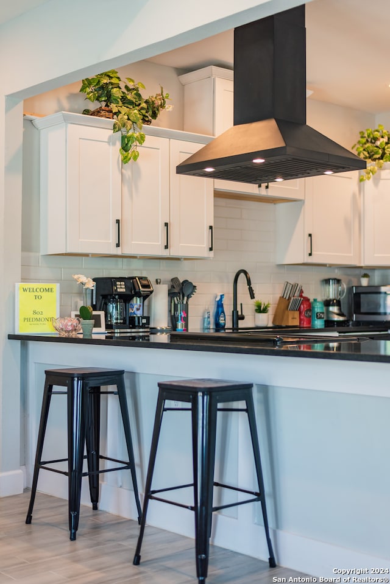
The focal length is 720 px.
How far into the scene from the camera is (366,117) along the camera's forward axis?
6559 millimetres

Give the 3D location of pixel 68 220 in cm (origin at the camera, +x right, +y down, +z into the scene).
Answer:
(-77, -43, 437)

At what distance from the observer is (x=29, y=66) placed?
411cm

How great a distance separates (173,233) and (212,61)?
1305 millimetres

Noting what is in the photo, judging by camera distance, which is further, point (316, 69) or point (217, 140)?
point (316, 69)

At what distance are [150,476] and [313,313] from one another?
10.8 feet

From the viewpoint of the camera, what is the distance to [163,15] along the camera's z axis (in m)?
3.30

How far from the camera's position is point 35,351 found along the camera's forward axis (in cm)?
430

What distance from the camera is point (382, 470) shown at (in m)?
2.65

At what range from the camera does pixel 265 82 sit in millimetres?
3662

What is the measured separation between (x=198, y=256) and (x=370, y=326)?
181 cm

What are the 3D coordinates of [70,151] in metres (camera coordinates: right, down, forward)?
(-0.76, -0.86, 4.38)

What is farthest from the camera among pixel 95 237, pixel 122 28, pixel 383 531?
pixel 95 237

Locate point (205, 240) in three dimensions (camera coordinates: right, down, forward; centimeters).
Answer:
(7, -36, 499)

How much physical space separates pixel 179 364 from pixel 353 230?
10.1ft

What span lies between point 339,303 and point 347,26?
249 cm

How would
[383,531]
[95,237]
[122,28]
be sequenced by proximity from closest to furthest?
[383,531] < [122,28] < [95,237]

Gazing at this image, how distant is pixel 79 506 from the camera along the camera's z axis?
3428 mm

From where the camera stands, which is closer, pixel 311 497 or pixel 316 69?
pixel 311 497

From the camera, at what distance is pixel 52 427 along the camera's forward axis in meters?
4.16

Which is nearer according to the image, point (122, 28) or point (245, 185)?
point (122, 28)

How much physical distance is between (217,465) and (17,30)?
9.05ft

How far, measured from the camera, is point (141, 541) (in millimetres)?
3014
